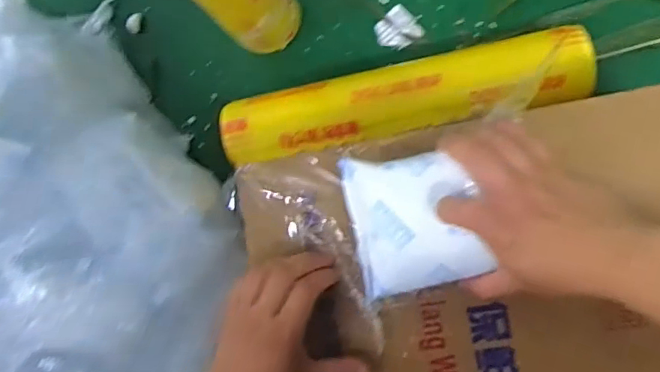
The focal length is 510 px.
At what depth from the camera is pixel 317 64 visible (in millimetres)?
700

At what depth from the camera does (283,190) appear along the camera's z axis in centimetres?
47.6

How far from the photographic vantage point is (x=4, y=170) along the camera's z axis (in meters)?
0.548

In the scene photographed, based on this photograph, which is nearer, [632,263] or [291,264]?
[632,263]

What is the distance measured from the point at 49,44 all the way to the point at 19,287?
1.025 ft

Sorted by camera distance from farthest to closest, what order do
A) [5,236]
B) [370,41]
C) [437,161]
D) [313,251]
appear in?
[370,41]
[5,236]
[313,251]
[437,161]

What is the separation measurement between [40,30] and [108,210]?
0.268 metres

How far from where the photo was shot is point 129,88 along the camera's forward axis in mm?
677

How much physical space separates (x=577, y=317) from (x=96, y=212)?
48.7cm

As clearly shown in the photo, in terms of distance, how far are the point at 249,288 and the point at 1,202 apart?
299 mm

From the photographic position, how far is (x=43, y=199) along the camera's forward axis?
1.834 feet

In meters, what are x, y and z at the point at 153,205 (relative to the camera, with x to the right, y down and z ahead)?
(-0.190, 0.021, 0.553)

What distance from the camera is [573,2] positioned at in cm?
63.0

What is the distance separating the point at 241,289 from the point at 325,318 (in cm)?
7.8

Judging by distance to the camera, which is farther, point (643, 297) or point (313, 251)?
point (313, 251)

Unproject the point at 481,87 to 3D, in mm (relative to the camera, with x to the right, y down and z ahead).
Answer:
(165, -107, 560)

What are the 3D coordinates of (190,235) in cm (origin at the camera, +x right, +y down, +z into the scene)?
(-15.1, 5.3, 56.0)

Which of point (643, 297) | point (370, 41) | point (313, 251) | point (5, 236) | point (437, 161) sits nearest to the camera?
point (643, 297)

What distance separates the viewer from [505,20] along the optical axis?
2.128ft

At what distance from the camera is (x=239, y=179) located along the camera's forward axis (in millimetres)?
486

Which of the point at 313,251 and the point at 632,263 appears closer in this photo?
the point at 632,263

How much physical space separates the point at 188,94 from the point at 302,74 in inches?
6.26

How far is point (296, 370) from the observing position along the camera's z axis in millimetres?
423
